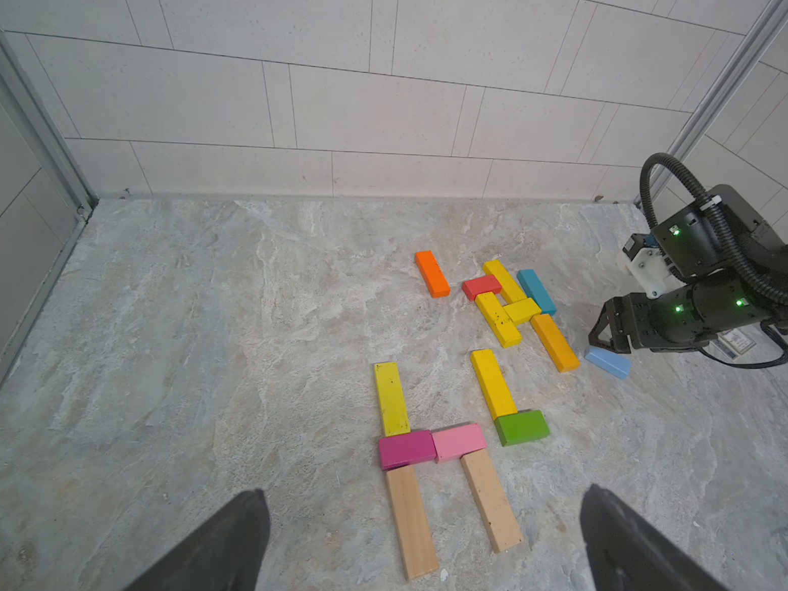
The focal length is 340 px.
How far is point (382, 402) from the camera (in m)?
0.385
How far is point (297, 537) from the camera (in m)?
0.306
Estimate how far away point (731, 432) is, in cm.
46.2
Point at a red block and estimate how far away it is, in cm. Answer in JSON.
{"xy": [482, 285], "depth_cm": 52.7}
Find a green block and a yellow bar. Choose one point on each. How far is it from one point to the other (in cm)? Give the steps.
Green block: pixel (519, 428), depth ≈ 39.4 cm
Yellow bar: pixel (499, 400), depth ≈ 41.2 cm
Offset across the image ≈ 3.2 cm
Depth offset = 41.2 - 39.4 = 1.8 cm
Straight-line distance = √(offset across the image² + depth offset²) = √(3.2² + 1.8²) = 3.7 cm
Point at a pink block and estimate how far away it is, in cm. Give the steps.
Position in the image: (458, 440)
Opposite edges: (435, 448), (483, 436)
Size in the image = √((483 - 435)² + (448 - 436)²) = 49 px
True size ≈ 5.6 cm
Depth = focal length × true size / size in the image = 340 × 5.6 / 49 = 38.9 cm
